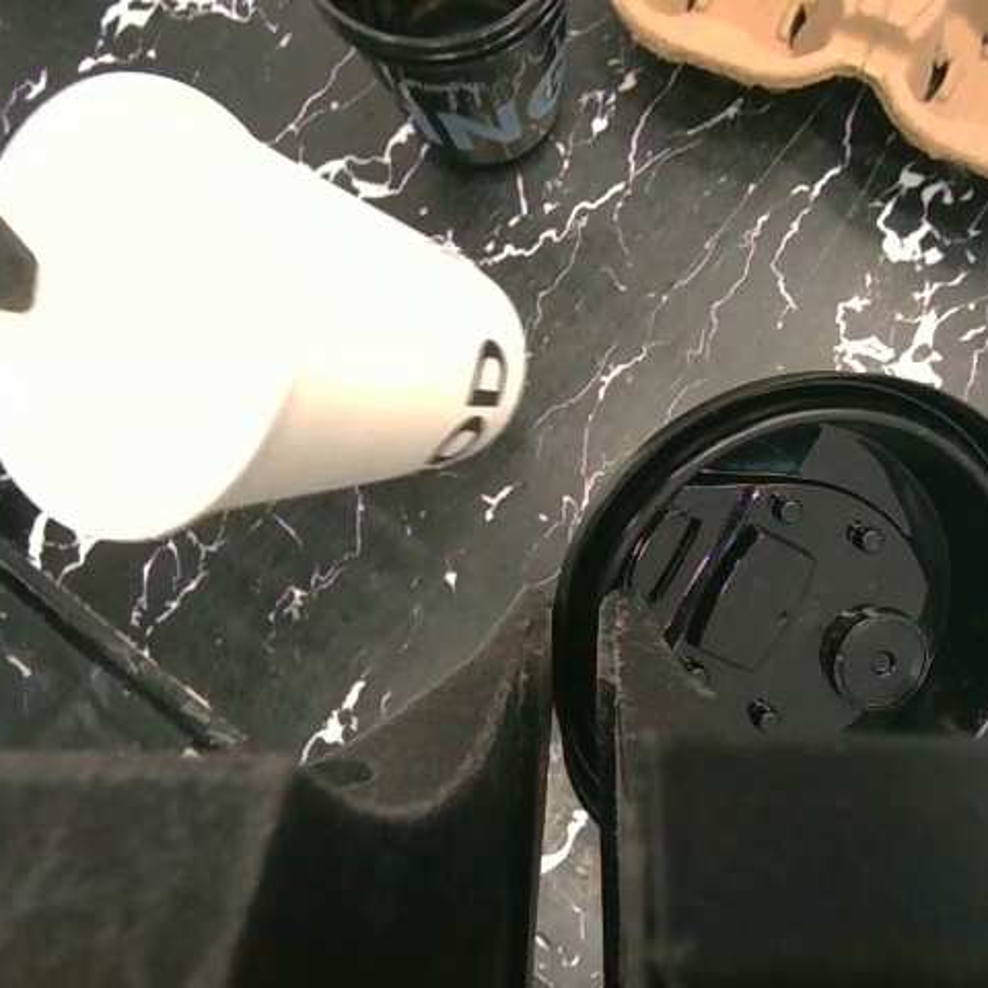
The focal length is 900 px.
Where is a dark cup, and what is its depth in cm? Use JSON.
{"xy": [466, 62], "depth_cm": 27.8}
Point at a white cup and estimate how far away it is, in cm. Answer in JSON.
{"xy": [260, 350], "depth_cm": 16.1}
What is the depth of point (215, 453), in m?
0.165
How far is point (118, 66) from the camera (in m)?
0.376
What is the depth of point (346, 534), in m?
0.353
